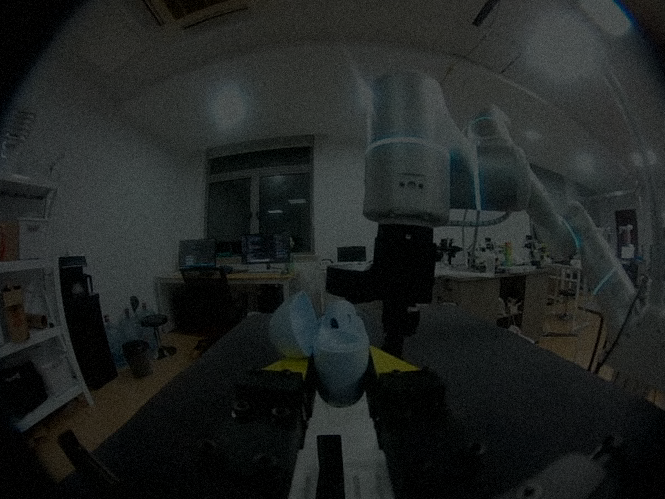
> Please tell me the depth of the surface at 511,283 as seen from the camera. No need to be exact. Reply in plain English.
From the lens, the surface at 511,283 is about 1.6 m away.
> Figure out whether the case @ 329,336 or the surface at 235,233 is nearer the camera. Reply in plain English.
Comparing the surface at 235,233 with the case @ 329,336, the nearer to the camera is the case @ 329,336.
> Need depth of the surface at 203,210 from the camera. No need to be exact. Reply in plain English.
The z-distance from the camera to the surface at 203,210 is 2.9 m.
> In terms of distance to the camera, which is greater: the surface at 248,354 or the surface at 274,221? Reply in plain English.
When the surface at 248,354 and the surface at 274,221 are compared by camera distance, the farther is the surface at 274,221.
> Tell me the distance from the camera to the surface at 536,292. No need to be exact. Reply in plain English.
The camera's distance to the surface at 536,292 comes out to 1.4 m.
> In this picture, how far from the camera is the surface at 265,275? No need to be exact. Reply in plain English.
Looking through the camera, the surface at 265,275 is about 2.1 m away.
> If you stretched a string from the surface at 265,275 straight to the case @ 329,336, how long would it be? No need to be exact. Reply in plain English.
The estimated distance from the case @ 329,336 to the surface at 265,275 is 2.1 m.
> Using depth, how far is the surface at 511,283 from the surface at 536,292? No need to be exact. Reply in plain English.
As the crow flies, the surface at 511,283 to the surface at 536,292 is 0.3 m.
